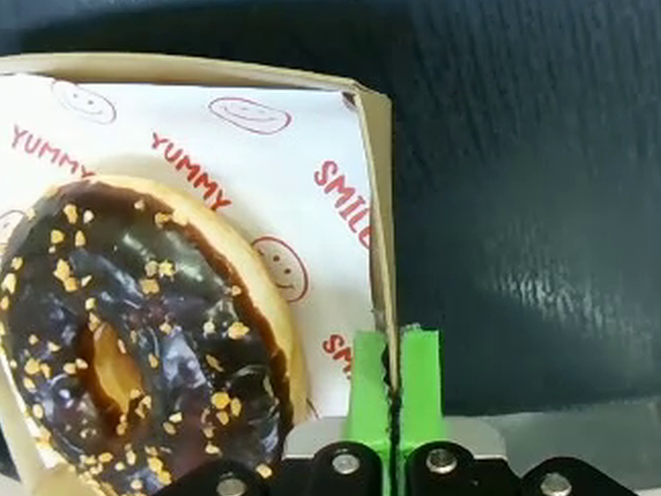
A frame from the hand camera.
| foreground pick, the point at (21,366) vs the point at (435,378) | The point at (435,378) |
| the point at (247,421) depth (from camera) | 6.4 inches |
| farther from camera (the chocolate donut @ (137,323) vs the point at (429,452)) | The chocolate donut @ (137,323) |
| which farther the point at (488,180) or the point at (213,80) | The point at (488,180) |
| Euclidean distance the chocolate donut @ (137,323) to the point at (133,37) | 3.4 inches |
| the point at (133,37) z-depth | 7.9 inches |
